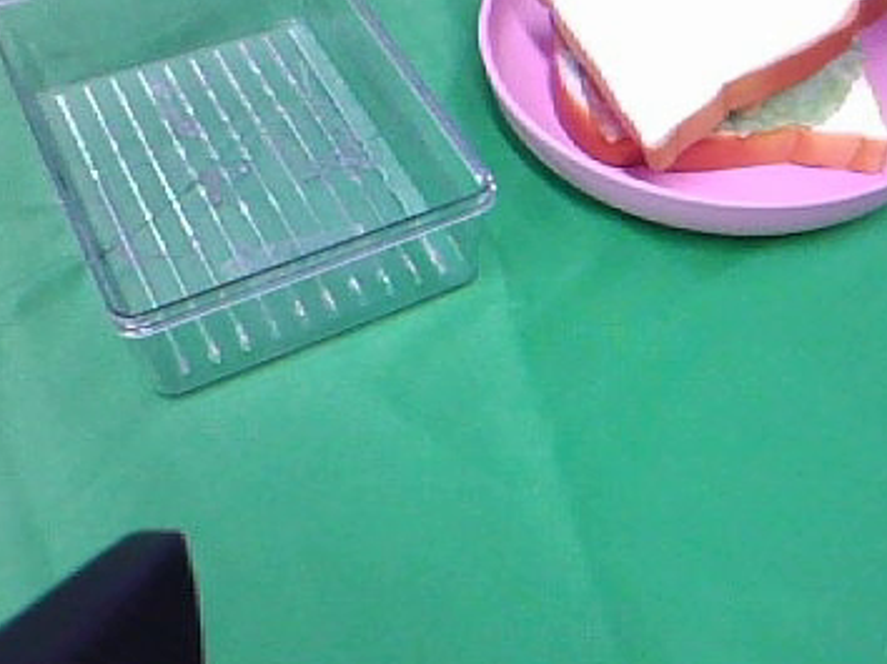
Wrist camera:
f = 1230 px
1. which direction should the robot hand go, and how much, to face the bread slice near column 700, row 1 straight on
Along its own axes, the gripper should go toward the bread slice near column 700, row 1 by 5.5 cm to the right and 0.4 cm up.
2. Moving forward 90 cm along where it's aimed, does the hand stay short of the bread slice near column 700, row 1? (yes/no)
No
